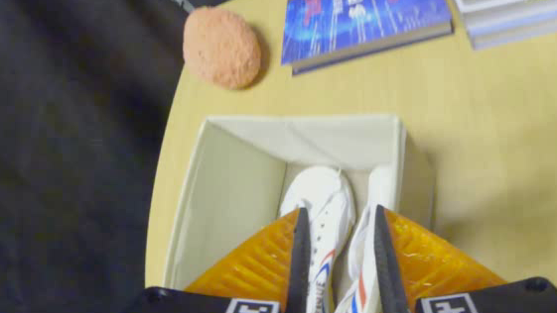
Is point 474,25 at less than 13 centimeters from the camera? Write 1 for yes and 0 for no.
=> 0
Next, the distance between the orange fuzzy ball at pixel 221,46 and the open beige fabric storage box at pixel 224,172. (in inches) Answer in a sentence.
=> Measured point to point, the orange fuzzy ball at pixel 221,46 and the open beige fabric storage box at pixel 224,172 are 10.4 inches apart.
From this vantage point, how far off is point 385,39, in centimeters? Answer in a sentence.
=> The depth of point 385,39 is 39.7 centimeters.
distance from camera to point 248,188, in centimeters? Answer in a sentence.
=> From where the picture was taken, point 248,188 is about 39.1 centimeters away.
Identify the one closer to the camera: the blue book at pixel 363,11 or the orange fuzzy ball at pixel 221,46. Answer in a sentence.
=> Between the blue book at pixel 363,11 and the orange fuzzy ball at pixel 221,46, the lens is nearest to the blue book.
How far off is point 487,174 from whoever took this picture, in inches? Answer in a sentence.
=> Point 487,174 lies at roughly 12.1 inches from the camera.
